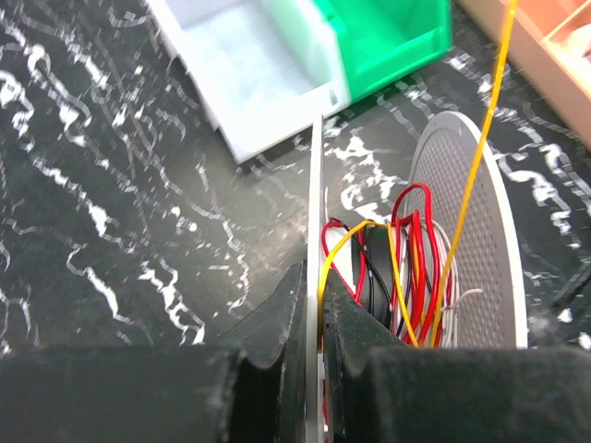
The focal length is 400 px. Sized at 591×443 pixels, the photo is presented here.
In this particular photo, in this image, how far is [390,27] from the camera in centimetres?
43.0

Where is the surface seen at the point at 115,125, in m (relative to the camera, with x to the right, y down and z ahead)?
(-0.172, -0.092, 0.395)

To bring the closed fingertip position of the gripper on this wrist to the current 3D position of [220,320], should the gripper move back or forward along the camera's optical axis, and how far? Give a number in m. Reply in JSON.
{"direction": "forward", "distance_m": 0.205}

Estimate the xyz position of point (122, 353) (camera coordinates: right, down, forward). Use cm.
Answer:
(-1.5, 1.1, 3.4)

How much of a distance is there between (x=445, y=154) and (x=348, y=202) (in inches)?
7.93

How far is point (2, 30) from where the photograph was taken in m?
0.416

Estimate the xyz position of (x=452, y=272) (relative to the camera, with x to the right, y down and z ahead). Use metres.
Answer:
(0.068, 0.022, 0.169)

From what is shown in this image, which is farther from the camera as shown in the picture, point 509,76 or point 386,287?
point 509,76

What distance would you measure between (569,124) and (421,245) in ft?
1.143

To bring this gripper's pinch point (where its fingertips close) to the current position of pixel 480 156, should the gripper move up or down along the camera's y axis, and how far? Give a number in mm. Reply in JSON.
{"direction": "up", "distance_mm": 44}

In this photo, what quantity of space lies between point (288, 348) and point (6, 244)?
38.6 centimetres

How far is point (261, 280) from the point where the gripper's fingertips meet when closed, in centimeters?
22.0

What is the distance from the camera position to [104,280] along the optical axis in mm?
360

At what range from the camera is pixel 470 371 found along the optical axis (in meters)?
0.031

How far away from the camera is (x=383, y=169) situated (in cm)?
39.2

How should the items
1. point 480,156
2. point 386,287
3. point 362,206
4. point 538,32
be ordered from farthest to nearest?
1. point 538,32
2. point 362,206
3. point 386,287
4. point 480,156

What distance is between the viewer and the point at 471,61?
425mm

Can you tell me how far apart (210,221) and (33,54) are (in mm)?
248

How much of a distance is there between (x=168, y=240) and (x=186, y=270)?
33mm

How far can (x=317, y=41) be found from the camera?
0.351 m

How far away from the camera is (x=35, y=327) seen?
0.349 metres

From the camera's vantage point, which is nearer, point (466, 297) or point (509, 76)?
point (466, 297)

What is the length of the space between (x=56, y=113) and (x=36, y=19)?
0.358 ft

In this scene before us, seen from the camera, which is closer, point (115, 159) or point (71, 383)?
point (71, 383)

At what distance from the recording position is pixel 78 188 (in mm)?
379

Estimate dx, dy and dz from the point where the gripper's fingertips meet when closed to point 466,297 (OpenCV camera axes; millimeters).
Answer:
(62, 12, 8)

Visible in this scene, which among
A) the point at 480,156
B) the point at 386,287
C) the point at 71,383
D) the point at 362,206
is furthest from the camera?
the point at 362,206
